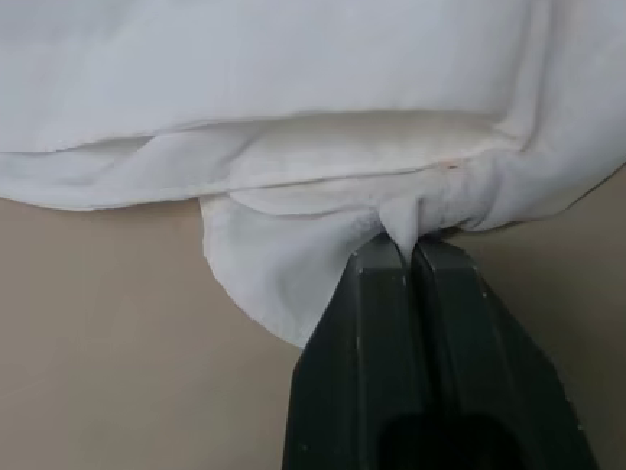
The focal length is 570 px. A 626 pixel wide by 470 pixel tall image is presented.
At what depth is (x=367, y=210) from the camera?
97 millimetres

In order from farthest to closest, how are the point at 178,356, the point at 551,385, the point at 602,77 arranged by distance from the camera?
1. the point at 178,356
2. the point at 602,77
3. the point at 551,385

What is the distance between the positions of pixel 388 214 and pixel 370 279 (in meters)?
0.020

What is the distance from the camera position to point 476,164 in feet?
0.291

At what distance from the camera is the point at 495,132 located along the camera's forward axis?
8.7 centimetres

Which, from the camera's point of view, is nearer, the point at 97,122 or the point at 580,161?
the point at 580,161

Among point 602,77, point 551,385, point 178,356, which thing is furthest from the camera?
point 178,356

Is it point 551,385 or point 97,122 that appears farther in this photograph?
point 97,122

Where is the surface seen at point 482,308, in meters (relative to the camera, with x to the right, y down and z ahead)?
(0.021, 0.009, 0.069)

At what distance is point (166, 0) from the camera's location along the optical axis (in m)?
0.112

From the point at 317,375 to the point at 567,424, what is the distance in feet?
0.090

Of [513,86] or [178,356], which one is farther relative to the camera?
[178,356]

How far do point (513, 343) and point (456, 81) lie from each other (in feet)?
0.129

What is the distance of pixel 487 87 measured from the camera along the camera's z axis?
8.2cm

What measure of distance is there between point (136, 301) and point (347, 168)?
53 mm

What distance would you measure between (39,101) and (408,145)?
0.090 metres

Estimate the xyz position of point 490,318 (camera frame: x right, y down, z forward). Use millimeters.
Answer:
(21, 10, 67)

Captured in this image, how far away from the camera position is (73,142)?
126mm

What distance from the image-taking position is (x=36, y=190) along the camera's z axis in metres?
0.137

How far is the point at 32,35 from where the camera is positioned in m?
0.136

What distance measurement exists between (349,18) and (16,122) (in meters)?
0.089

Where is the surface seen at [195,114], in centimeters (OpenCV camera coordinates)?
(-2.2, -2.2, 10.6)

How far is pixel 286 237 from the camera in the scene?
0.338 ft
